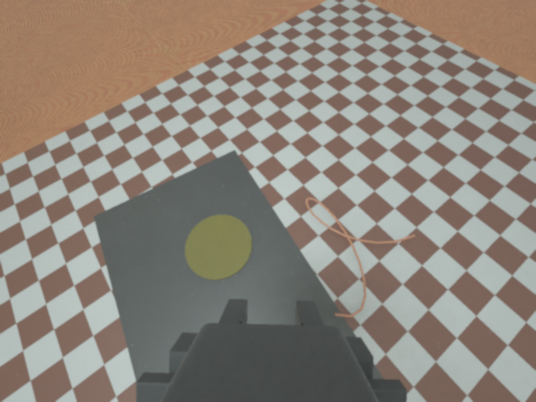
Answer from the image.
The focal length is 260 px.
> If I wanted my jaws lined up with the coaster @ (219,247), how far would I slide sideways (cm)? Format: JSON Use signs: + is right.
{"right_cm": -7.6}
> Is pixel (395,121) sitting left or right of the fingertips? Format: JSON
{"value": "right"}
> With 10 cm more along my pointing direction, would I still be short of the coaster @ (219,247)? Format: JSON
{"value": true}
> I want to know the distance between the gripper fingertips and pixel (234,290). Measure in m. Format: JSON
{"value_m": 0.203}
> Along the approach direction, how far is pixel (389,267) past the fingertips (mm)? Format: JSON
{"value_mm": 198}
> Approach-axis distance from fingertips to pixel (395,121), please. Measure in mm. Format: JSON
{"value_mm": 319}
